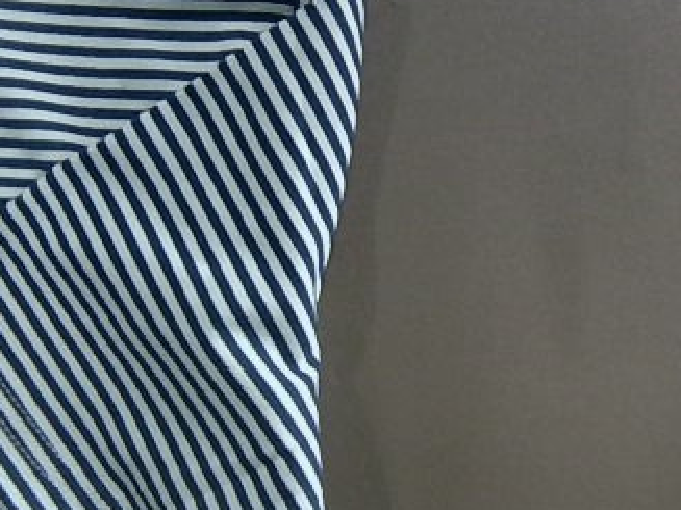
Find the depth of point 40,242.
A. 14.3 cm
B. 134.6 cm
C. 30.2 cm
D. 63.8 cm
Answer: C.
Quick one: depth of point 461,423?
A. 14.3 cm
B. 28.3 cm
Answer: B.
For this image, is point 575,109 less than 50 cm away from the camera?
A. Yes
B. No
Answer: A.
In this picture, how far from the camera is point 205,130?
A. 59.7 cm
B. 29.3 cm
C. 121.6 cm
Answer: B.
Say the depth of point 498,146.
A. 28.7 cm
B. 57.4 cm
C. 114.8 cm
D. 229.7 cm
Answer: A.
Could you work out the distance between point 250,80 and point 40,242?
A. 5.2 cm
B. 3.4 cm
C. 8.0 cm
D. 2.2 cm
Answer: C.
